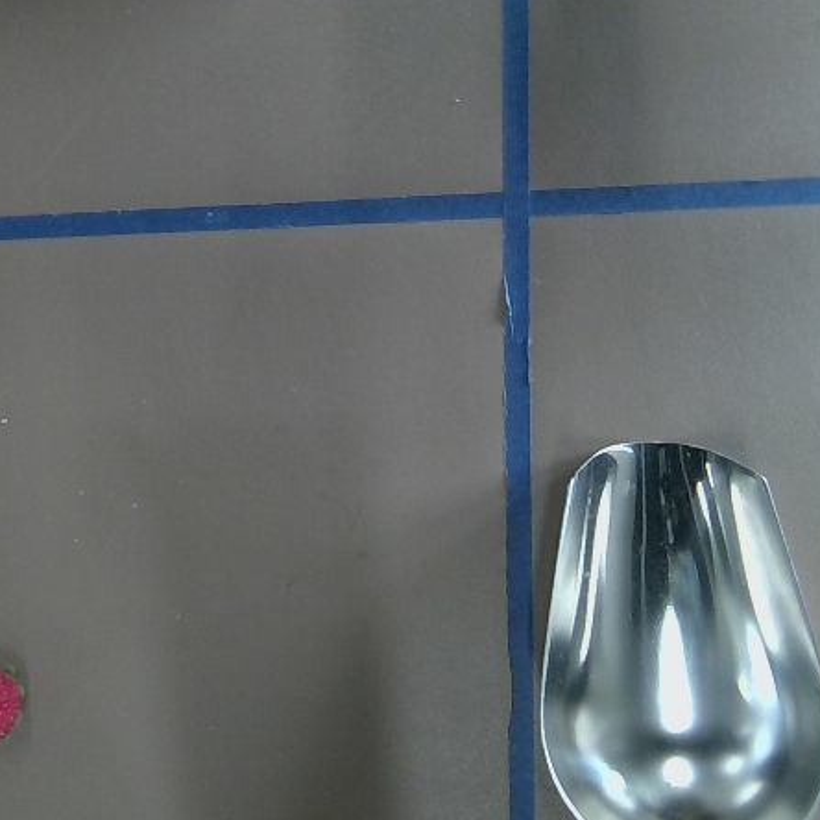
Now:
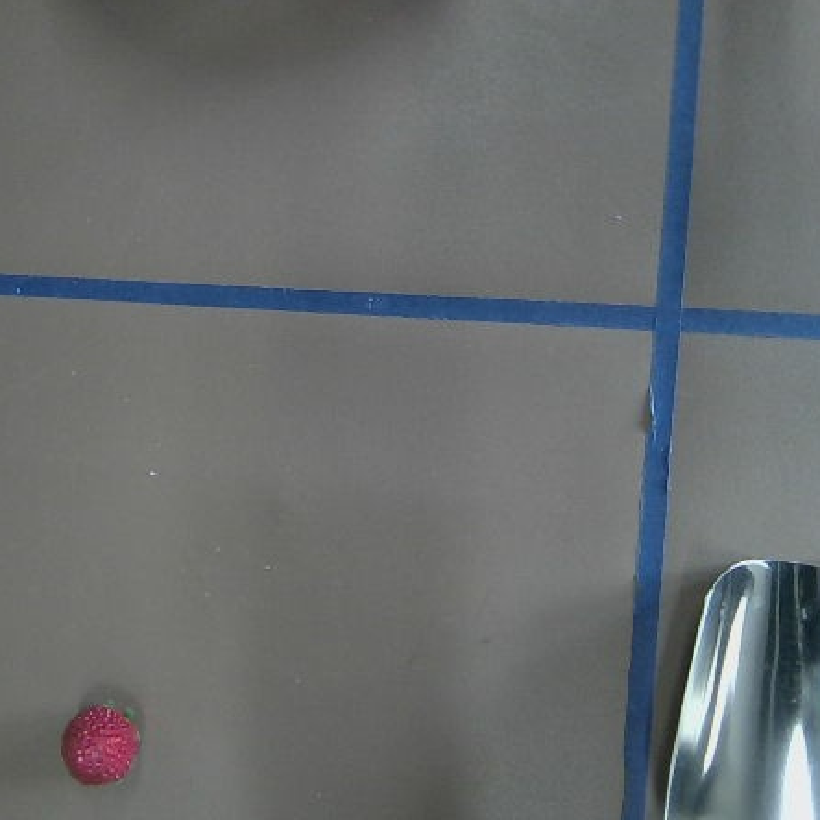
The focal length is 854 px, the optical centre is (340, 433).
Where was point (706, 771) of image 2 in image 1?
[583, 659]
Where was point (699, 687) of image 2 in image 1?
[568, 577]
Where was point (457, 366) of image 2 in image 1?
[306, 276]
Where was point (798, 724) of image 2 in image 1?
[670, 603]
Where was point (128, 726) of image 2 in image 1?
[8, 682]
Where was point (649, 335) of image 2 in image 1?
[499, 223]
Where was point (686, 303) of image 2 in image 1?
[533, 186]
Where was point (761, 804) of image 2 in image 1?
[641, 685]
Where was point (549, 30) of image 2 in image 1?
out of view
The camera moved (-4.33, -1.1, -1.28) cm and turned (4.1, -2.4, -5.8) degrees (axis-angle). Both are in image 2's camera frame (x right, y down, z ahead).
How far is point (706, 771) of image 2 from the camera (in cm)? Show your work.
Match in image 1: (583, 659)
Lens distortion: small
Without the rotation = (583, 659) rotated by (-4.1, 2.4, 5.8) degrees = (600, 755)
Disparity in x = 600 − 706 = -106 px
Pixels from centre = 600 − 340 = 260 px
Depth = (focal length × move right − pixels from centre × move ahead) / disparity = (854 × (-4.33) − 260 × (-1.28)) / (-106) = (-3697.82 − (-332.8)) / (-106) = -3365.02 / (-106) = 31.7 cm
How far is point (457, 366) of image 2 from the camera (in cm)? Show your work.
Match in image 1: (306, 276)
Lens distortion: small
Without the rotation = (306, 276) rotated by (-4.1, 2.4, 5.8) degrees = (355, 338)
Disparity in x = 355 − 457 = -102 px
Pixels from centre = 355 − 340 = 15 px
Depth = (focal length × move right − pixels from centre × move ahead) / disparity = (854 × (-4.33) − 15 × (-1.28)) / (-102) = (-3697.82 − (-19.2)) / (-102) = -3678.62 / (-102) = 36.1 cm
